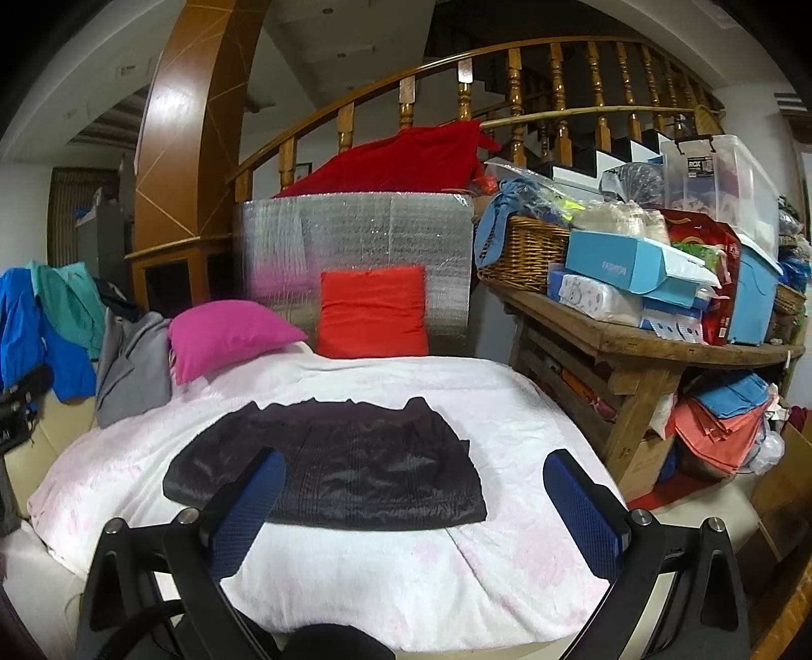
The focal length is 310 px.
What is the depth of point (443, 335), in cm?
132.2
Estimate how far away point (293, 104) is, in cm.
288.7
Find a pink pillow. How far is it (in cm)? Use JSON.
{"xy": [215, 335], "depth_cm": 72.0}
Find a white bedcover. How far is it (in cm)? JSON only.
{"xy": [503, 581], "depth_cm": 31.6}
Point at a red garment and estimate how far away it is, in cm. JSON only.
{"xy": [432, 159], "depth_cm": 106.7}
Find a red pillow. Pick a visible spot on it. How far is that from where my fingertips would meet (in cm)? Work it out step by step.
Where the fingertips would meet: at (413, 442), depth: about 12.9 cm
Red pillow: at (373, 312), depth: about 111.9 cm
Ahead = object depth - fingertip depth = 111.9 - 12.9 = 99.0 cm
Right of the fingertips: about -13.7 cm
Down from the fingertips: about -19.5 cm
Straight-line distance = sqrt(ahead^2 + right^2 + down^2) = sqrt(99.0^2 + (-13.7)^2 + (-19.5)^2) = 101.8 cm
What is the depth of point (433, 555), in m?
0.356
